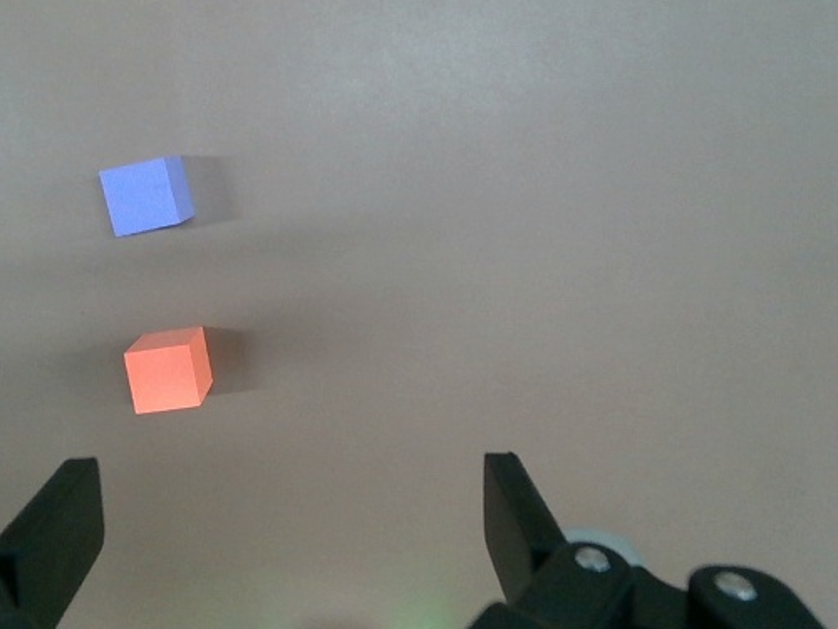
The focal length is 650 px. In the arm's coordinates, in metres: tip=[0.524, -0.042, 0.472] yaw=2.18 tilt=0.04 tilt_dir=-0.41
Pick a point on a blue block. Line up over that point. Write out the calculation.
Blue block: at (148, 193)
Where the gripper would land: (337, 222)
Error right in the picture ≈ -0.165 m
Error up in the picture ≈ 0.036 m
Picture right, in the arm's axes = (cos(yaw), sin(yaw)) = (cos(2.18), sin(2.18)) = (-0.572, 0.820)
Picture up, in the arm's axes = (-sin(yaw), cos(yaw)) = (-0.820, -0.572)
Move = error right × picture right + error up × picture up = -0.165 × (-0.572, 0.820) + 0.036 × (-0.820, -0.572) = (0.065, -0.156) m
Goal = tip + move = (0.524, -0.042) + (0.065, -0.156) = (0.589, -0.198) m
Distance to move = √(0.065² + (-0.156)²) = 0.169 m
Lined up before the move (within 0.02 m)? 0.169 ≥ 0.02, so no
